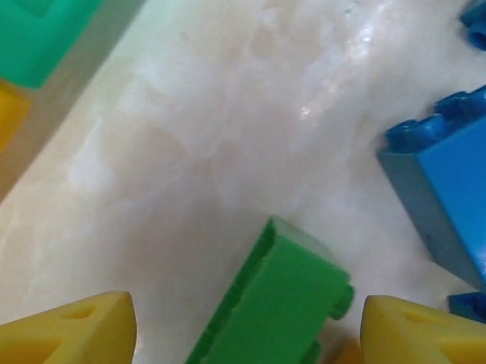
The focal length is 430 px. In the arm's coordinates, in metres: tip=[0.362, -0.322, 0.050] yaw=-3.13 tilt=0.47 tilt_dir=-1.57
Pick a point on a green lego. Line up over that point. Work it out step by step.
Green lego: pixel (263, 330)
Spot straight below the gripper: (248, 305)
Error right in the picture: about 0.003 m
Error up in the picture: about -0.006 m
Picture right, in the arm's axes = (cos(yaw), sin(yaw)) = (cos(-3.13), sin(-3.13)) = (-1.000, -0.012)
Picture up, in the arm's axes = (-sin(yaw), cos(yaw)) = (0.012, -1.000)
Move = error right * picture right + error up * picture up = 0.003 * (-1.000, -0.012) + (-0.006) * (0.012, -1.000) = (-0.003, 0.006) m
Target = tip + move = (0.362, -0.322) + (-0.003, 0.006) = (0.359, -0.316) m
Length of the move = sqrt((-0.003)^2 + 0.006^2) = 0.007 m
Lined up before the move (within 0.02 m)? 0.007 < 0.02, so yes
